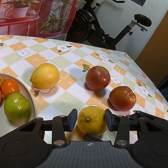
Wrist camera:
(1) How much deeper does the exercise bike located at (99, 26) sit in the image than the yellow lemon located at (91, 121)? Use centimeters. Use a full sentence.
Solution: The exercise bike located at (99, 26) is more remote from the camera than the yellow lemon located at (91, 121) by 95.9cm.
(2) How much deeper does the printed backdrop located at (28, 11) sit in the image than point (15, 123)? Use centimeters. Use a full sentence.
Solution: The printed backdrop located at (28, 11) is more remote from the camera than point (15, 123) by 46.0cm.
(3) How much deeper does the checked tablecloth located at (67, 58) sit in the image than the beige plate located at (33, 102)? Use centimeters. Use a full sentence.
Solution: The checked tablecloth located at (67, 58) is more remote from the camera than the beige plate located at (33, 102) by 17.9cm.
